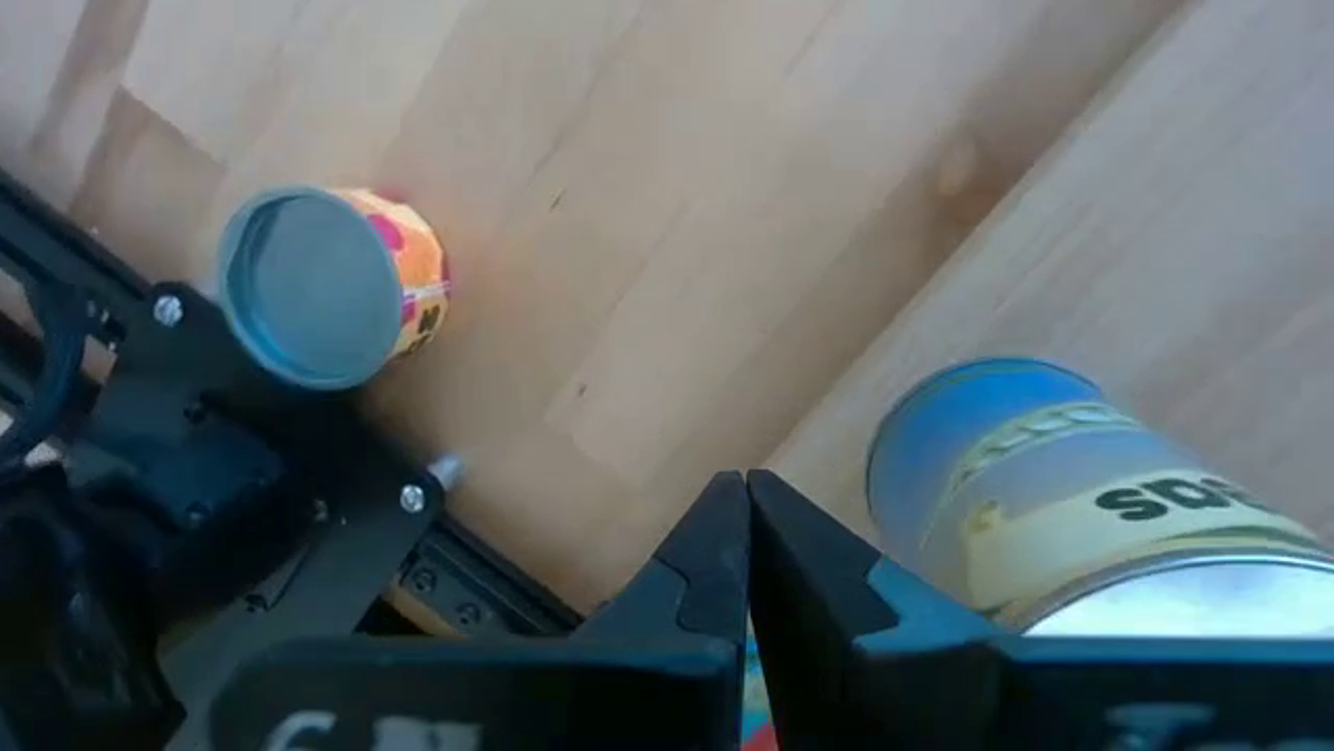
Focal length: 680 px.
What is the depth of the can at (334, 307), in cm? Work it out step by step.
Actual span ≈ 6.4 cm
Opposite edges: (334, 190), (334, 389)
Span in the image = 389 - 190 = 199 px
Depth = focal length × actual span / span in the image = 680 × 6.4 / 199 = 21.9 cm
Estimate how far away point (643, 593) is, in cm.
6.5
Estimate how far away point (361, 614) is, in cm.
25.5
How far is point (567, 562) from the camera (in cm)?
26.6
